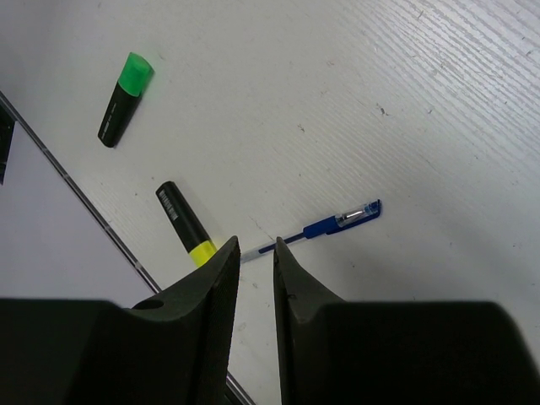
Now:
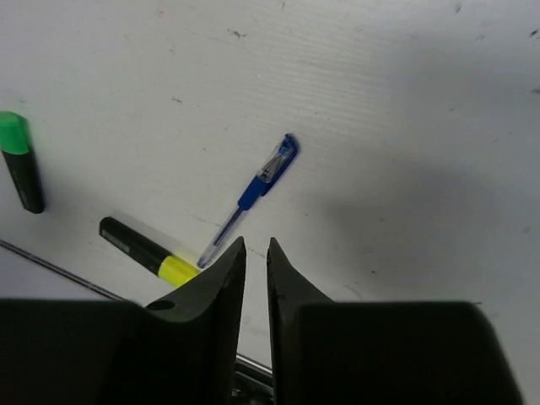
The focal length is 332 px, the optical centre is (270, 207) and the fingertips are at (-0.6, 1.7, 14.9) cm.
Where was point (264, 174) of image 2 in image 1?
[342, 219]
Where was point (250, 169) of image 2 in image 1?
[329, 209]
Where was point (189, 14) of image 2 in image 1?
[353, 77]
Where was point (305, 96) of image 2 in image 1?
[408, 181]
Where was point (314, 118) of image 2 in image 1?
[405, 199]
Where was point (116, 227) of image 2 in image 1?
[174, 193]
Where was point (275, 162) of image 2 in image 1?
[357, 215]
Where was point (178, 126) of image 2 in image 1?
[289, 147]
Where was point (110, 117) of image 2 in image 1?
[233, 110]
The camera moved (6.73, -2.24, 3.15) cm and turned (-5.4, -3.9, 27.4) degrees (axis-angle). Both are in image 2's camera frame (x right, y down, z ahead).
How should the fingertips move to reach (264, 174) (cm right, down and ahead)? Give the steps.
In image 1: (342, 219)
Lens distortion: small
With the camera's turn undone = (342, 219) rotated by (5.4, 3.9, -27.4) degrees = (356, 148)
Disparity in x = 356 - 264 = 92 px
Pixels from centre = 356 - 270 = 86 px
Depth = (focal length * move right - pixels from centre * move ahead) / disparity = (332 * 6.73 - 86 * 3.15) / 92 = (2234.36 - 270.9) / 92 = 1963.46 / 92 = 21.3 cm
Right of the camera = (x - centre x) * depth / focal length = (264 - 270) * 21.3 / 332 = -0.4 cm
Down from the camera = (y - centre y) * depth / focal length = (174 - 207) * 21.3 / 332 = -2.1 cm
Offset = (right, down, depth) - fingertips = (-0.4, -2.1, 21.3) - (-0.6, 1.7, 14.9) = (0.2, -3.8, 6.4) cm
Between the fingers? no
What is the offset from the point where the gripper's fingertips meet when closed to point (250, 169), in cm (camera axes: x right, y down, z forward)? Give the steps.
In image 1: (329, 209)
Lens distortion: small
With the camera's turn undone = (329, 209) rotated by (5.4, 3.9, -27.4) degrees = (339, 145)
Disparity in x = 339 - 250 = 89 px
Pixels from centre = 339 - 270 = 69 px
Depth = (focal length * move right - pixels from centre * move ahead) / disparity = (332 * 6.73 - 69 * 3.15) / 89 = (2234.36 - 217.35) / 89 = 2017.01 / 89 = 22.7 cm
Right of the camera = (x - centre x) * depth / focal length = (250 - 270) * 22.7 / 332 = -1.4 cm
Down from the camera = (y - centre y) * depth / focal length = (169 - 207) * 22.7 / 332 = -2.6 cm
Offset = (right, down, depth) - fingertips = (-1.4, -2.6, 22.7) - (-0.6, 1.7, 14.9) = (-0.8, -4.3, 7.8) cm
Between the fingers? no
